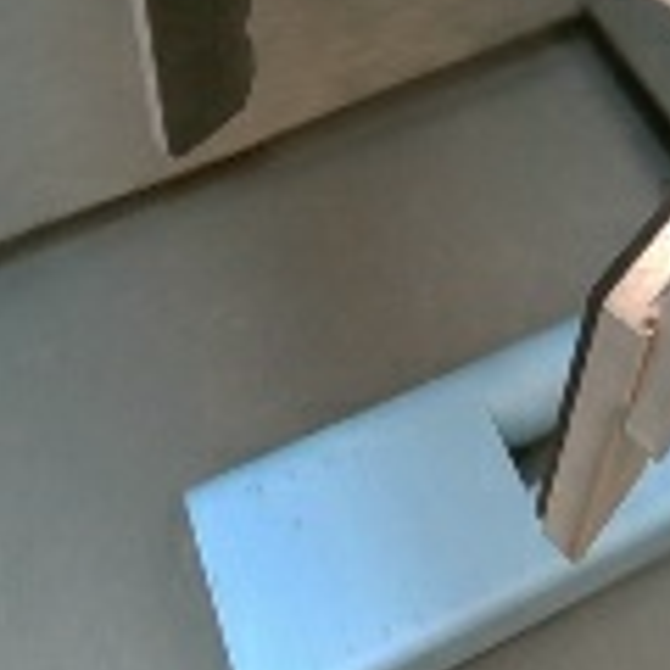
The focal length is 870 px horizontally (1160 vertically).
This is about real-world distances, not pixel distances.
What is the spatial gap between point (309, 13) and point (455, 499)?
0.134 m

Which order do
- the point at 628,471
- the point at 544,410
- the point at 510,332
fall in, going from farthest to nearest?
1. the point at 510,332
2. the point at 544,410
3. the point at 628,471

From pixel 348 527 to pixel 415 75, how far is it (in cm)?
13.7

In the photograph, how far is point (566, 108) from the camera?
29.8cm

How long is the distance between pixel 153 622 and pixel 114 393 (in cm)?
5.5

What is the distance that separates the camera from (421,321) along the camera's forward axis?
0.255 metres

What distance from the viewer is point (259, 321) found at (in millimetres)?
255

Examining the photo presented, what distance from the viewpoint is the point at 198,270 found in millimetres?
265

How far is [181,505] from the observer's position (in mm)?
226

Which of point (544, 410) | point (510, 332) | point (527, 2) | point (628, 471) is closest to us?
point (628, 471)

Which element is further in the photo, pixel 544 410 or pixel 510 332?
pixel 510 332

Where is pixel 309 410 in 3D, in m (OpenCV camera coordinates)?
(-0.007, 0.016, 0.240)

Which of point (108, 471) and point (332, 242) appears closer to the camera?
point (108, 471)

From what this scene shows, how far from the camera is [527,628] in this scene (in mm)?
206

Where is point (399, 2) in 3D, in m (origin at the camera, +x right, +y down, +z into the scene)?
(0.021, -0.079, 0.289)

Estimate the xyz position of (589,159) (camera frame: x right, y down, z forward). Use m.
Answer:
(0.082, -0.042, 0.287)

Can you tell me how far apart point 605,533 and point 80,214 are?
0.172 meters

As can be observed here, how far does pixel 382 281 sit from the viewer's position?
26.3cm

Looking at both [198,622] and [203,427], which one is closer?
[198,622]

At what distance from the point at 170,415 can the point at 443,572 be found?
0.283 ft

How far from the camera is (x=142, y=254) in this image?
268 mm

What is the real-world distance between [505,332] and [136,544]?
0.113 meters

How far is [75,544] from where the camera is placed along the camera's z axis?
0.724 feet
